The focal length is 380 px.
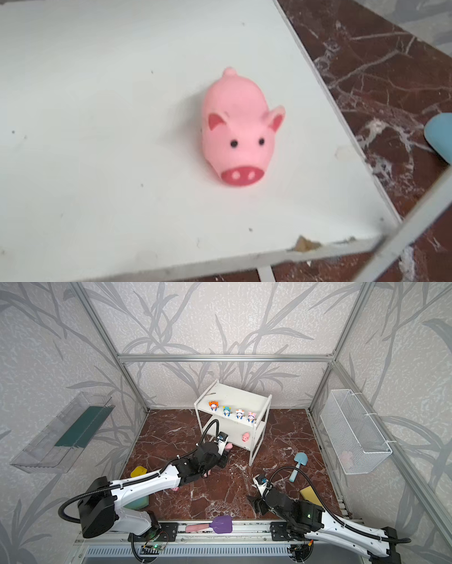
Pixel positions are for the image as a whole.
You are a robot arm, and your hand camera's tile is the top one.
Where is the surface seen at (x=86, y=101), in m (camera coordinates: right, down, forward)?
(-0.074, -0.019, 0.194)

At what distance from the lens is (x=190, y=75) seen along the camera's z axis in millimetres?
217

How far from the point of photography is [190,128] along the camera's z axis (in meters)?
0.19

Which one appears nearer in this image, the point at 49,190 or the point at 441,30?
the point at 49,190

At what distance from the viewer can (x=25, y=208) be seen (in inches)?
5.78

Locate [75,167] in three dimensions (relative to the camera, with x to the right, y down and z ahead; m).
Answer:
(-0.069, 0.011, 0.165)

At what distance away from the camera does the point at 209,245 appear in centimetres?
14.7

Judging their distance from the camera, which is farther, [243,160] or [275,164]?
[275,164]

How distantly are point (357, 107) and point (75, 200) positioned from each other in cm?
38.9

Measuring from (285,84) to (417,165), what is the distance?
268 mm

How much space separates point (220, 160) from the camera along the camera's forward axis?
159 mm

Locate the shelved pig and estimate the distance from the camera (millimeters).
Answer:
(239, 131), 157 millimeters

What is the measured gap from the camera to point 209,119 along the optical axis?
157 mm

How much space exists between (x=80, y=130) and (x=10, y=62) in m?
0.07

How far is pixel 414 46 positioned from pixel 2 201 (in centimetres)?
55.4

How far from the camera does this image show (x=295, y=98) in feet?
0.69

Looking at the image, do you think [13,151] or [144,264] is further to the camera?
[13,151]

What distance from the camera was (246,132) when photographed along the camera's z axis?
0.515 ft
